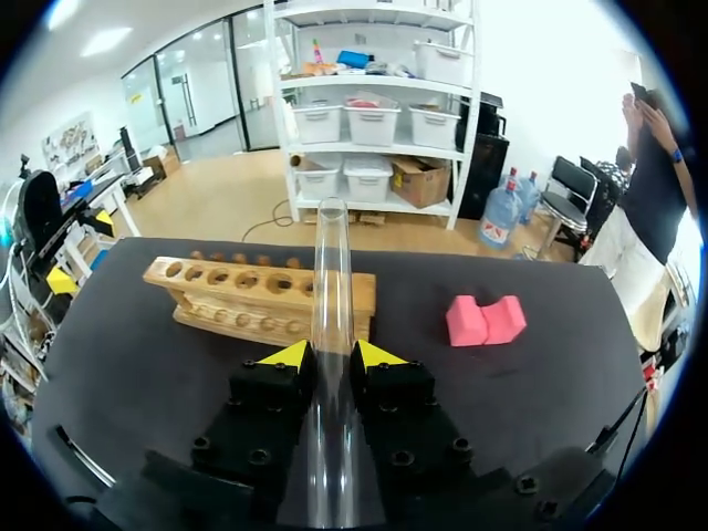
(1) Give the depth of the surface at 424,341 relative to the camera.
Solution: 23 centimeters
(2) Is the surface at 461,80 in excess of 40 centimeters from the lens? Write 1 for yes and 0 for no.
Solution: 1
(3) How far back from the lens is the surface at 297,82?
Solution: 101 centimeters
